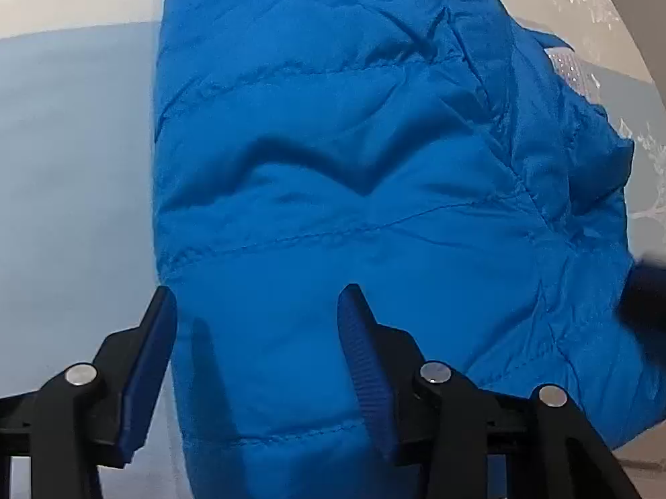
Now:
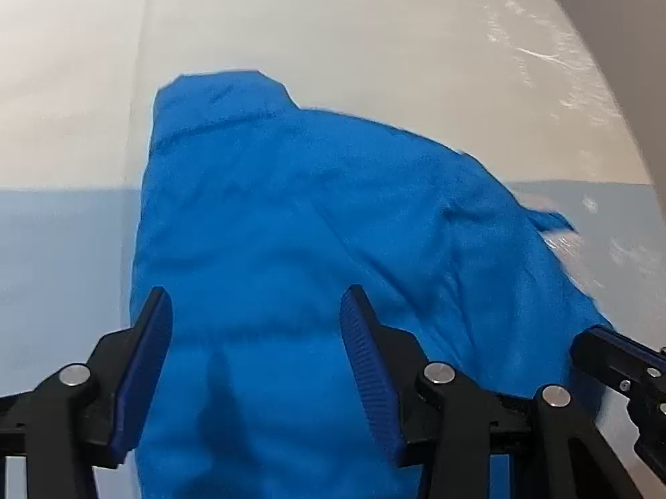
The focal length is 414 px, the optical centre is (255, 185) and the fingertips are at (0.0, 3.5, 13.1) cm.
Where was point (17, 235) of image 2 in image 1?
[44, 73]
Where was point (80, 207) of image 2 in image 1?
[109, 40]
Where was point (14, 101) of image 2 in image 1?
out of view
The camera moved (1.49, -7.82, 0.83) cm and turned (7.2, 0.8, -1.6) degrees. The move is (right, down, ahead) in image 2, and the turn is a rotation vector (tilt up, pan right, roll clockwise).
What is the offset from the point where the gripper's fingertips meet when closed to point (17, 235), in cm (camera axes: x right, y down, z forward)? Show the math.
Match in image 1: (44, 73)
Lens distortion: too large to triangulate
Estimated depth: about 22.6 cm
Right of the camera: about -14.8 cm
Down from the camera: about 3.1 cm
Offset = (right, down, depth) - fingertips = (-14.8, 3.1, 22.6) - (0.0, 3.5, 13.1) = (-14.8, -0.4, 9.5) cm
Is that point where the fingertips would close? no
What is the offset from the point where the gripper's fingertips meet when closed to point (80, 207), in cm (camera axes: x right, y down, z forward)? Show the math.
Match in image 1: (109, 40)
Lens distortion: too large to triangulate
Estimated depth: about 24.1 cm
Right of the camera: about -10.8 cm
Down from the camera: about 1.4 cm
Offset = (right, down, depth) - fingertips = (-10.8, 1.4, 24.1) - (0.0, 3.5, 13.1) = (-10.8, -2.1, 11.0) cm
Is that point where the fingertips would close? no
